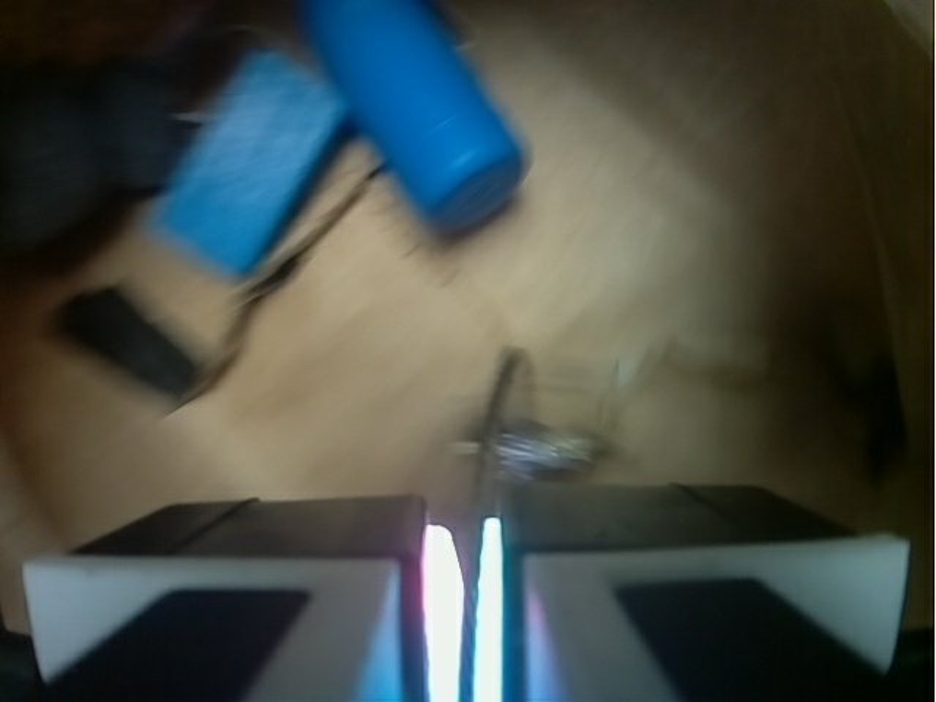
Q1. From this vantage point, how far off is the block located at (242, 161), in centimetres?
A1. ~13 centimetres

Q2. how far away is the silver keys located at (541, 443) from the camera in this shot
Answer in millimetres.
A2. ~154 millimetres

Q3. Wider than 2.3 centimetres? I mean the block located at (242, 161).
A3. yes

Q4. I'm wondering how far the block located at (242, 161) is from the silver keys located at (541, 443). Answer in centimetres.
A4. ~12 centimetres

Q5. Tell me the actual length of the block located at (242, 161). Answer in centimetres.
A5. ~6 centimetres

